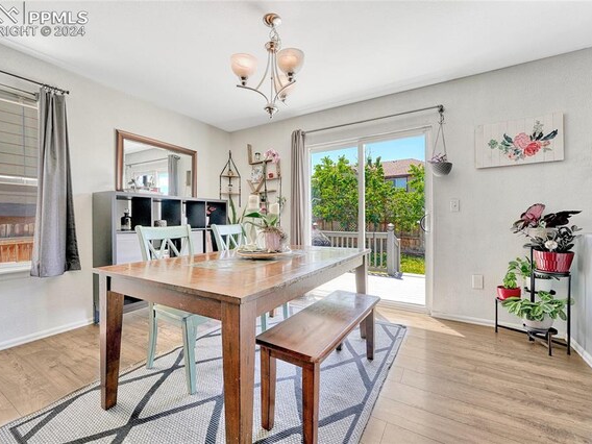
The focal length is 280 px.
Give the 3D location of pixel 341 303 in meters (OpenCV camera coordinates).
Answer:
(0.31, 0.56, 1.90)

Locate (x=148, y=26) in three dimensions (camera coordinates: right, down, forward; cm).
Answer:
(-109, -144, 202)

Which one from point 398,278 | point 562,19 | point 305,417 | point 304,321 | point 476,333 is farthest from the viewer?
point 398,278

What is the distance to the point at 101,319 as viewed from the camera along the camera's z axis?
1390 millimetres

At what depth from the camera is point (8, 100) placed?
229 centimetres

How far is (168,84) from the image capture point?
2.92 meters

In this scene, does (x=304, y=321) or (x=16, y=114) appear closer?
(x=304, y=321)

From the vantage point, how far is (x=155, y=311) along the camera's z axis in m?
1.75

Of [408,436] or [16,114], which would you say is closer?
[408,436]

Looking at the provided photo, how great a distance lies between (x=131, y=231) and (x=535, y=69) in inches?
162

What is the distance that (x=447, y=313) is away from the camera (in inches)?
114

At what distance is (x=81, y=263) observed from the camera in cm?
271

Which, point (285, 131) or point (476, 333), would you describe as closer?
point (476, 333)

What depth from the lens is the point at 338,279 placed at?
12.8ft

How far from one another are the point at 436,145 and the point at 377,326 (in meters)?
1.97

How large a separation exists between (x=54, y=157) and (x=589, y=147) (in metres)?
4.57

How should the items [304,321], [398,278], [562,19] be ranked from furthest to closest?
[398,278] → [562,19] → [304,321]

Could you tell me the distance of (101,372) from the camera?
143 cm

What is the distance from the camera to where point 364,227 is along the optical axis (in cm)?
349

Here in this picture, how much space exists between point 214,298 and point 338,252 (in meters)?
1.29

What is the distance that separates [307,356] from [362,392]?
29.9 inches

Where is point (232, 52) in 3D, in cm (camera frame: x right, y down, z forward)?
(-54, -145, 236)

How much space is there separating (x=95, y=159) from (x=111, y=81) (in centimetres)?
83
